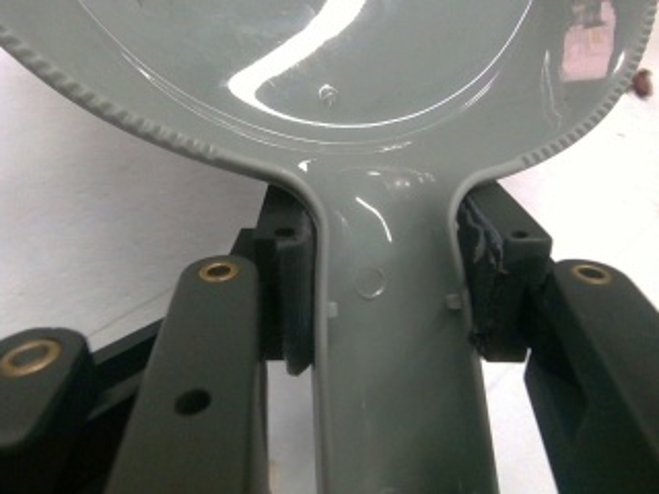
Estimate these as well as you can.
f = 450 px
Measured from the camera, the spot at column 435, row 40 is 12 centimeters away.
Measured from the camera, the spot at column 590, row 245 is 19 centimeters away.
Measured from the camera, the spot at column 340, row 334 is 9 centimeters away.
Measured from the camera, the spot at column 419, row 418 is 8 centimeters away.
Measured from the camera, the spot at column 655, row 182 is 22 centimeters away.
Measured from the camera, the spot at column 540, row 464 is 15 centimeters away.
